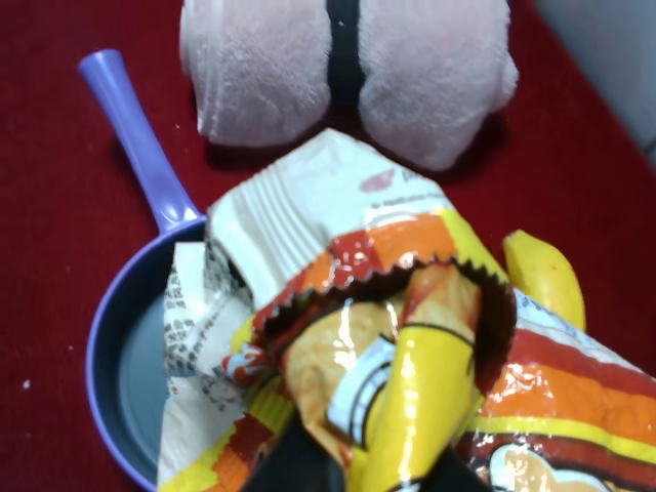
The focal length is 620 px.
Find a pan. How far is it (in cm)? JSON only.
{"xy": [104, 350], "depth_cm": 30.0}
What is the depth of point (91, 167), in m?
0.361
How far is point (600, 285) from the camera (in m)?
0.361
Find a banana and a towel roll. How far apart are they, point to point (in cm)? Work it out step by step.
Banana: at (543, 278), depth ≈ 32.9 cm
Towel roll: at (349, 72), depth ≈ 33.3 cm
Difference across the image ≈ 15.1 cm
Depth difference = 33.3 - 32.9 = 0.4 cm
Straight-line distance = √(difference across the image² + depth difference²) = √(15.1² + 0.4²) = 15.1 cm
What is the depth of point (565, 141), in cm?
39.0
